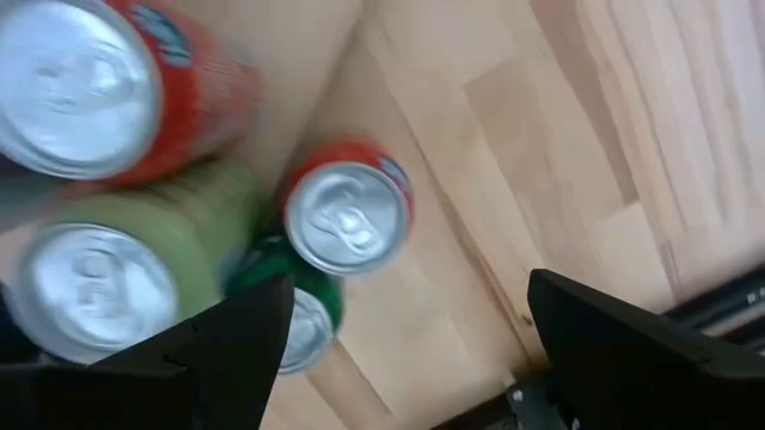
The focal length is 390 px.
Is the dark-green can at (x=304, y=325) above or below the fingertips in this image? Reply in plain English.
In the image, the dark-green can at (x=304, y=325) is below the fingertips.

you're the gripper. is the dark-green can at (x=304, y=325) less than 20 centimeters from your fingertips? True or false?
True

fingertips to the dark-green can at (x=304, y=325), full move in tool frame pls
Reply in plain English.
It's 5 centimeters to the left, 6 centimeters down and 6 centimeters forward in the gripper's frame.

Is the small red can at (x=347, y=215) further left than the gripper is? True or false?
True

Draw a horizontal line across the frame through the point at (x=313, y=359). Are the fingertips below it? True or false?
False.

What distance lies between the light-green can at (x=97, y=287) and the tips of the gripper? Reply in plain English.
10 centimeters, roughly.

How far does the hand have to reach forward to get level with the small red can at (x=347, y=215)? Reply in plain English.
Approx. 7 centimeters.

